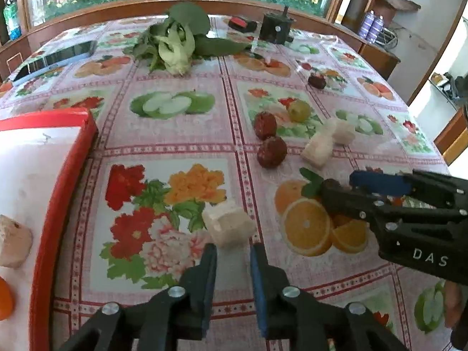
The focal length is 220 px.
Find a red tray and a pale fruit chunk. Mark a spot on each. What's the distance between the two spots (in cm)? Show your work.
Red tray: at (57, 190), depth ≈ 10.2 cm
Pale fruit chunk: at (229, 224), depth ≈ 12.1 cm
Offset in the image plane ≈ 10.6 cm
Depth offset = 12.1 − 10.2 = 1.9 cm
Distance = √(offset in the image plane² + depth offset²) = √(10.6² + 1.9²) = 10.8 cm
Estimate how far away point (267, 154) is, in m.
0.16
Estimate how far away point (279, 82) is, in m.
0.26
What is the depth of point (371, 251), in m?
0.15
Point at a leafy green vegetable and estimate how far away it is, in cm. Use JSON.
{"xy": [175, 39], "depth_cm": 22.3}
